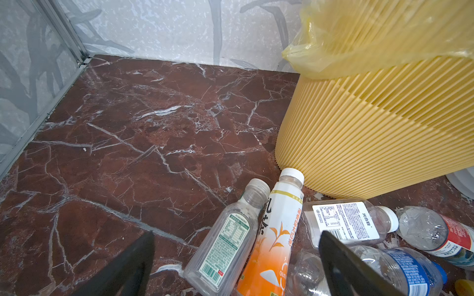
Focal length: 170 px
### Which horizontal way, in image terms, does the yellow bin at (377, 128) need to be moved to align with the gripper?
left

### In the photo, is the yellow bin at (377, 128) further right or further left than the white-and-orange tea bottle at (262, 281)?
right

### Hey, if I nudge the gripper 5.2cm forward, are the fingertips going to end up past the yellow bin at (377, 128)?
nope

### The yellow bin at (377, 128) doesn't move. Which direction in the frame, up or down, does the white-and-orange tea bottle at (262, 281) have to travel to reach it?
up

